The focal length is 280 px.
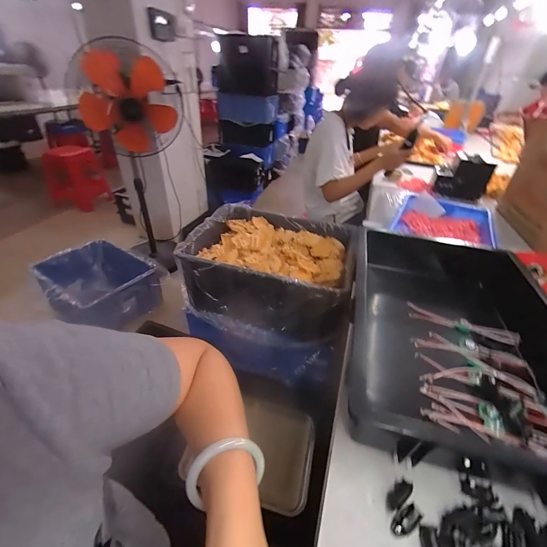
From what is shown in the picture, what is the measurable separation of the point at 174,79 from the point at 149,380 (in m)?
2.01

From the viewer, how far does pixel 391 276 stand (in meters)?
0.65

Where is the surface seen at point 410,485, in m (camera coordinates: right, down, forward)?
(0.152, 0.236, 0.309)

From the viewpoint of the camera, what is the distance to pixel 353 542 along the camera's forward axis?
0.921 feet

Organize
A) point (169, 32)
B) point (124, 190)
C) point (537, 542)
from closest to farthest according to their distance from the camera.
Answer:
point (537, 542), point (169, 32), point (124, 190)

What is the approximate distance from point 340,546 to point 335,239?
34.68 inches

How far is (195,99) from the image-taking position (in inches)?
83.63

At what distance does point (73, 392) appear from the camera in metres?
0.18

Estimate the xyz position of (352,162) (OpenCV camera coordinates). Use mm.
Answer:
(365, -513, 1291)

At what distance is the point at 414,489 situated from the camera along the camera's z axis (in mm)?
306

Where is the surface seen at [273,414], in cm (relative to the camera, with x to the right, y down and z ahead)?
(-0.1, 44.8, 88.2)

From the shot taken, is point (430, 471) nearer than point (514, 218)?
Yes

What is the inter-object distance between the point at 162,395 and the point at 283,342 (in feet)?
2.17

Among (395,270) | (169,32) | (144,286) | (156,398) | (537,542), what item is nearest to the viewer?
(156,398)

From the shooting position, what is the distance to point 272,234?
3.414 ft

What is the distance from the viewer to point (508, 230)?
1019 mm

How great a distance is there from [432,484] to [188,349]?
315 millimetres

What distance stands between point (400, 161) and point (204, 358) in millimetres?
1057

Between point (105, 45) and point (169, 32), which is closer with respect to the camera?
point (105, 45)

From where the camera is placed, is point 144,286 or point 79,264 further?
point 79,264

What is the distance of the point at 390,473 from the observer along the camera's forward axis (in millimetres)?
322

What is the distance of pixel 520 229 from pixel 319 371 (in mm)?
745

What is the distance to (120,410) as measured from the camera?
0.22 metres
